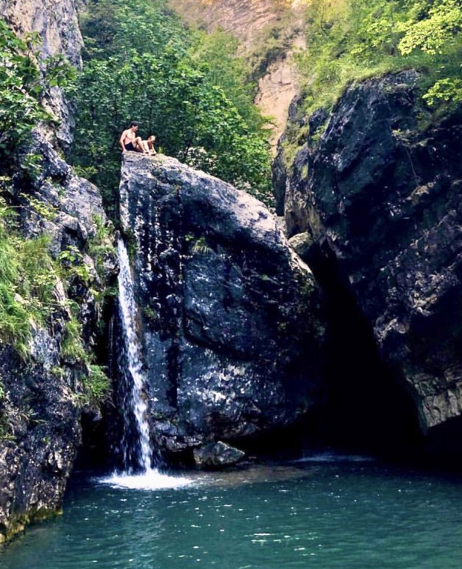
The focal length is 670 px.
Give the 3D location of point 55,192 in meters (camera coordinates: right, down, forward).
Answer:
(-3.55, -1.86, 13.33)

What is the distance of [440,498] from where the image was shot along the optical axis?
36.7 feet

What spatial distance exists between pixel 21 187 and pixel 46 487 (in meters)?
5.71

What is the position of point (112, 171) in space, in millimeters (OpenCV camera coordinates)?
(-3860, -3668, 21471)

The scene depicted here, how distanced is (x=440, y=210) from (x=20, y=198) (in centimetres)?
861

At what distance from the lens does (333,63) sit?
19.1 metres

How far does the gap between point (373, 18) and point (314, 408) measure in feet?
34.2

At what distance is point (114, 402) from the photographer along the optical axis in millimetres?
15084

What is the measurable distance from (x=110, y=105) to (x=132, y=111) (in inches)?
30.0

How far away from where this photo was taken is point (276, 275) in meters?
16.3

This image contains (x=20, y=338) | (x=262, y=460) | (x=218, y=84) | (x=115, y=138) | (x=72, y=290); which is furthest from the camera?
(x=218, y=84)

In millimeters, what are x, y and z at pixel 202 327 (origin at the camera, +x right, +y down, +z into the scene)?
(-660, 977, 15460)

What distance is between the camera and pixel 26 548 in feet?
26.8

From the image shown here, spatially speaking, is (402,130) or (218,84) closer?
(402,130)

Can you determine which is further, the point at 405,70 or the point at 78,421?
the point at 405,70

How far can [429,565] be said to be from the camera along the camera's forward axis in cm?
741

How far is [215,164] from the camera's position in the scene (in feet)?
75.5

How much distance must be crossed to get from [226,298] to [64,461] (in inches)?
260

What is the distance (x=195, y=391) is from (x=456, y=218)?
6700 millimetres

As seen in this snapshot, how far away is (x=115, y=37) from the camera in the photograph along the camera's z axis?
2742cm

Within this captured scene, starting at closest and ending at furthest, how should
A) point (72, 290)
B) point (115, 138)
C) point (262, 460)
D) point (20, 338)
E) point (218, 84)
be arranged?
point (20, 338)
point (72, 290)
point (262, 460)
point (115, 138)
point (218, 84)

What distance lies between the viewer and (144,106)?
833 inches

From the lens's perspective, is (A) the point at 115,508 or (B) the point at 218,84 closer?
(A) the point at 115,508
